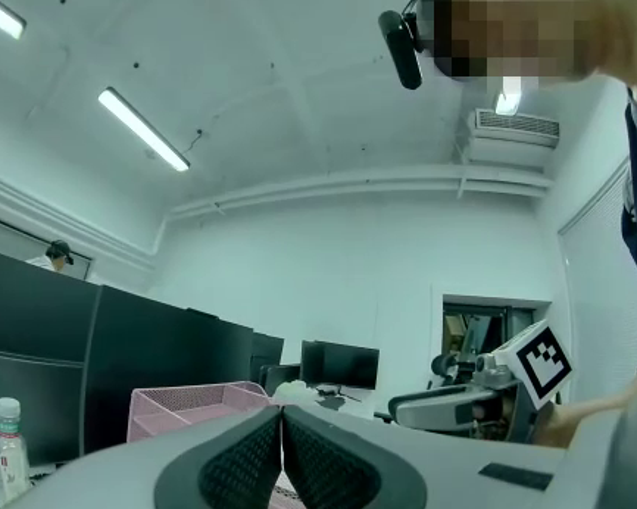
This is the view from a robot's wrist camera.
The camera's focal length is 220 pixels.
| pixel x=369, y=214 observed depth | 259.9 centimetres |
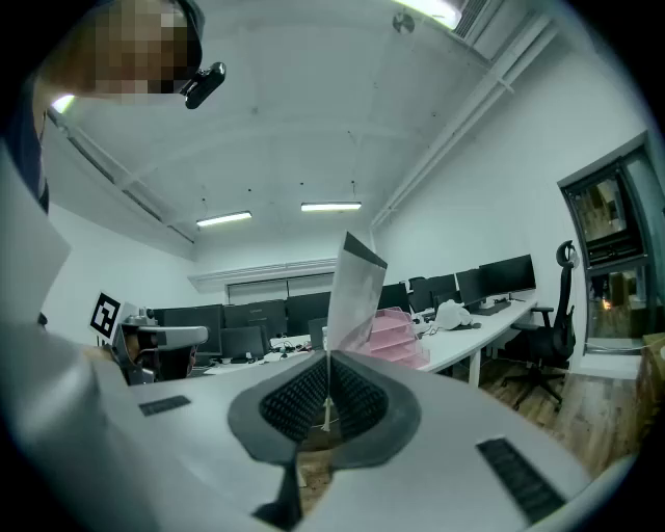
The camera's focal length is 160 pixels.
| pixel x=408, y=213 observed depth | 306.5 centimetres |
